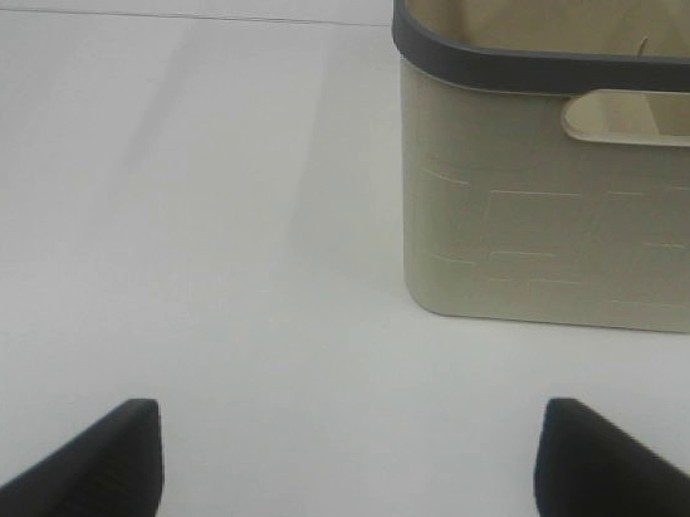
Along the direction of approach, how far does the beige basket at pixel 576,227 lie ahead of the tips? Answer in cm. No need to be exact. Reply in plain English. Around 22 cm to go.
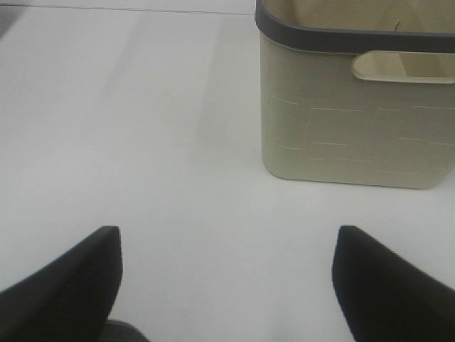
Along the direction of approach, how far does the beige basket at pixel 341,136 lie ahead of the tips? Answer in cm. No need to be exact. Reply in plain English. Around 23 cm to go.
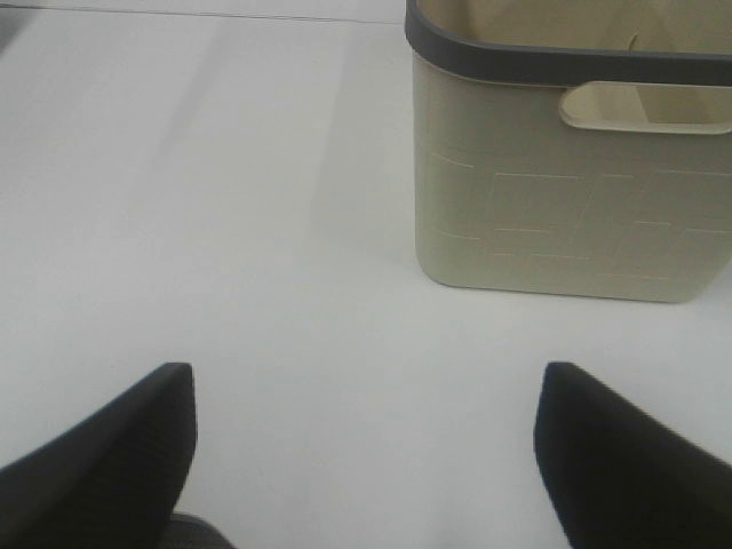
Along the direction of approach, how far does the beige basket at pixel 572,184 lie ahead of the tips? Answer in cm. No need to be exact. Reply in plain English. Around 21 cm to go.
